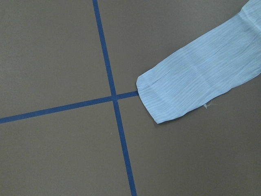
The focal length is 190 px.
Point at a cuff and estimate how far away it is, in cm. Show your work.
Location: (191, 87)
Opposite edges: (193, 40), (228, 90)
Apparent size = sqrt((228 - 193)^2 + (90 - 40)^2) = 61 px
Real size: about 12.7 cm
Depth = focal length * real size / apparent size = 190 * 12.7 / 61 = 39.6 cm
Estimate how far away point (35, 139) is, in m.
0.363
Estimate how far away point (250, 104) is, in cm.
39.0
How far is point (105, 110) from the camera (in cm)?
37.6
